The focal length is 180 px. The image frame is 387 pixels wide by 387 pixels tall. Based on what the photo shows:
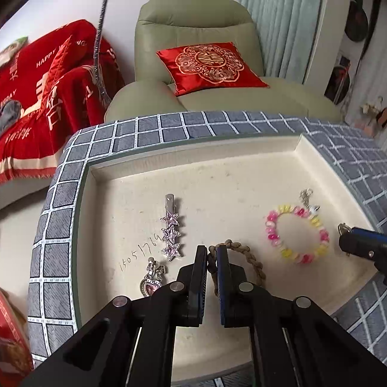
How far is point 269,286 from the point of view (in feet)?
0.425

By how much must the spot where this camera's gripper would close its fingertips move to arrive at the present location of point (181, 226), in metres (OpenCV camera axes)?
(-0.024, -0.011, 0.041)

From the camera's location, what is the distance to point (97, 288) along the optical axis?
0.418ft

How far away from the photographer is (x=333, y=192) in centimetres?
18.8

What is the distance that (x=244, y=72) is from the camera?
0.684 meters

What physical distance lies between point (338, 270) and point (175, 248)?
0.165m

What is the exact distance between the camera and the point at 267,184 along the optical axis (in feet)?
0.667

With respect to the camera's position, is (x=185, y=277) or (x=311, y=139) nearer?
(x=185, y=277)

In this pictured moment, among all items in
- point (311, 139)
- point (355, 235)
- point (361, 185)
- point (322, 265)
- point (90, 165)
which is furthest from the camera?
point (311, 139)

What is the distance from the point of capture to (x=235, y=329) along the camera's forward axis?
11.0 centimetres

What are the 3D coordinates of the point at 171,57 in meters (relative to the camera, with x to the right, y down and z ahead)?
(-0.120, -0.642, 0.694)

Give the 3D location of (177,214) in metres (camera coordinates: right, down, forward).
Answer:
(-0.015, 0.019, 0.168)

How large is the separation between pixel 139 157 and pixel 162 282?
0.438ft

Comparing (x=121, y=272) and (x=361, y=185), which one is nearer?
(x=121, y=272)

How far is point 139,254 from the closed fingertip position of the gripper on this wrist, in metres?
0.066

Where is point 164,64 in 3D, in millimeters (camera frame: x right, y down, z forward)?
(-161, -645, 751)

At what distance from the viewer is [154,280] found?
13.1cm

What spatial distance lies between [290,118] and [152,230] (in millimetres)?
340

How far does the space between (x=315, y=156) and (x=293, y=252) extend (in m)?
0.148

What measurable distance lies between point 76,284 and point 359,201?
0.297 m

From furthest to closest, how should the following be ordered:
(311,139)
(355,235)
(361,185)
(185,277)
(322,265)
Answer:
(311,139)
(361,185)
(322,265)
(355,235)
(185,277)

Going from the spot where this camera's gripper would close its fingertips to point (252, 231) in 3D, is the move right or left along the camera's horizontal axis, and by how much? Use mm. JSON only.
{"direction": "right", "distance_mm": 42}

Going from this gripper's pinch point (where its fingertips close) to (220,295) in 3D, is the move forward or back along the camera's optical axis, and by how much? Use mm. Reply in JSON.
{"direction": "back", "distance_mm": 52}

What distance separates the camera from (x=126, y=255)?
0.150m

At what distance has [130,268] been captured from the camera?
0.142 m

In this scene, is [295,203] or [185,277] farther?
[295,203]

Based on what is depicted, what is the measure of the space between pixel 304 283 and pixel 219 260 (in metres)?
0.098
